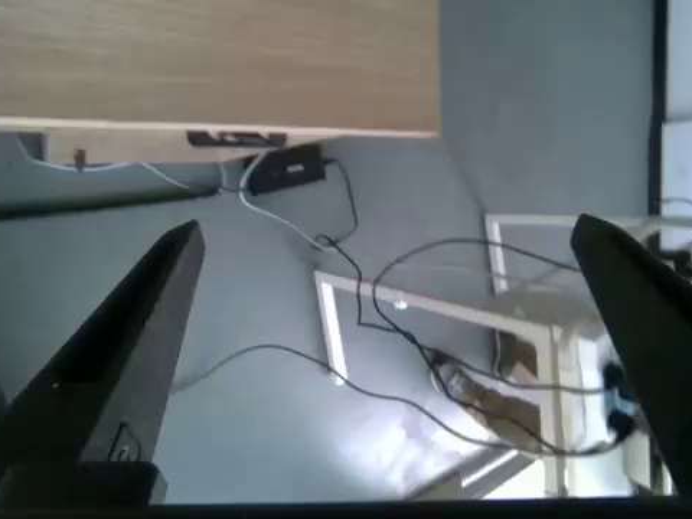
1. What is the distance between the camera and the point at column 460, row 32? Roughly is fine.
160 centimeters.
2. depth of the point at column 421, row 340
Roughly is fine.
160 centimeters.
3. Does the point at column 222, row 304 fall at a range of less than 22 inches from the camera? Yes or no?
No.
